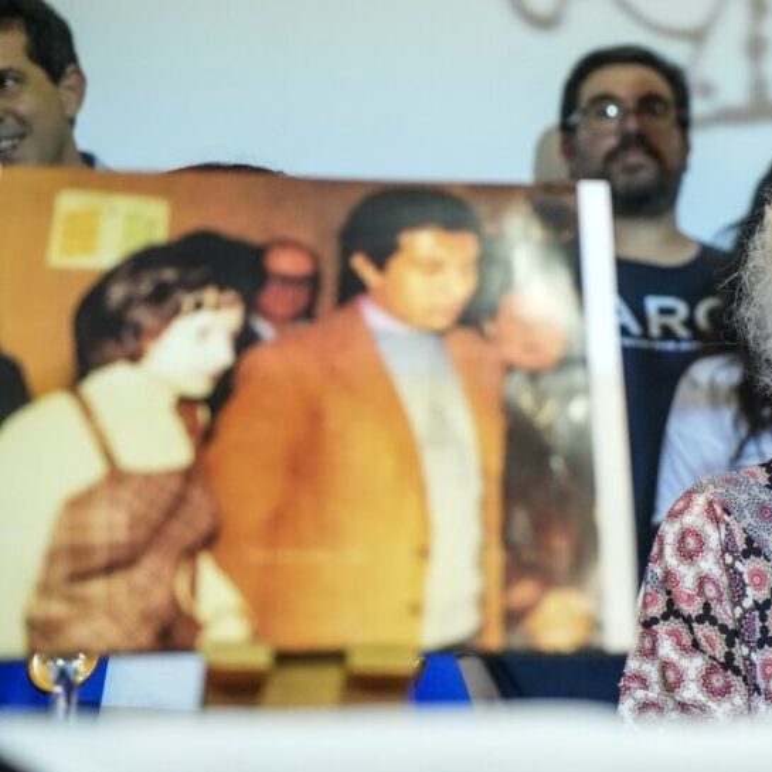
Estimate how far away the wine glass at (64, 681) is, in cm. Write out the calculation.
Edge pixels: (27, 665), (99, 665)
Physical size ≈ 3.8 cm
Size in pixels = 99 - 27 = 72 px
Focal length ≈ 3120 px
Distance = focal length · physical size / size in pixels = 3120 · 3.8 / 72 = 164.7 cm
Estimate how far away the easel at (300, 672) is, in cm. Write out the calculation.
Edge pixels: (205, 671), (417, 677)
Physical size ≈ 10.2 cm
Size in pixels = √((417 - 205)² + (677 - 671)²) = 212 px
Distance = focal length · physical size / size in pixels = 3120 · 10.2 / 212 = 150.1 cm
